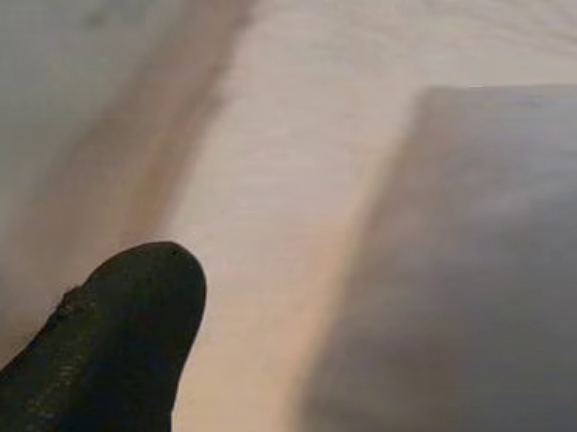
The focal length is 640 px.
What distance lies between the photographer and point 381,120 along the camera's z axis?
22.73 inches

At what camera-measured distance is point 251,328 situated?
0.369 meters

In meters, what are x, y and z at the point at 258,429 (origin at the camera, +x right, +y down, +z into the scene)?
(-0.013, 0.103, 0.305)

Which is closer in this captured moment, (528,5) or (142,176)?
(142,176)

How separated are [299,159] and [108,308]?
17.84 inches

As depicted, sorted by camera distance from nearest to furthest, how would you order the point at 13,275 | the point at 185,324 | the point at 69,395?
the point at 69,395 → the point at 185,324 → the point at 13,275

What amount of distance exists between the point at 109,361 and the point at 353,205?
39.6cm

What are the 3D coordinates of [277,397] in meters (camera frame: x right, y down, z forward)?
(-0.005, 0.091, 0.320)

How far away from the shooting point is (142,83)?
521mm

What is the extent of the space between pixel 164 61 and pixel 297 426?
0.381 metres

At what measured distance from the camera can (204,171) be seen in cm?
52.3

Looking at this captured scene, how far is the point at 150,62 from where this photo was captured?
54.1cm

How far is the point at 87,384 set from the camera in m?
0.067

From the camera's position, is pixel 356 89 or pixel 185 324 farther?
pixel 356 89

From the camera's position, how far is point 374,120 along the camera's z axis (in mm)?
578

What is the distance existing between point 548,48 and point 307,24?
0.299 meters

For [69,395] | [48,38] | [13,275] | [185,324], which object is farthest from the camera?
[48,38]

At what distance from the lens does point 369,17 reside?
0.812 metres

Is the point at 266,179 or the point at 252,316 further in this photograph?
the point at 266,179

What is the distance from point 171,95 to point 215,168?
0.086 m

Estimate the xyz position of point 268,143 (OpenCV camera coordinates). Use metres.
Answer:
(-0.016, -0.063, 0.556)

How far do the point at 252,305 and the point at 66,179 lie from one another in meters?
0.134

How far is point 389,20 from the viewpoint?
0.799 m
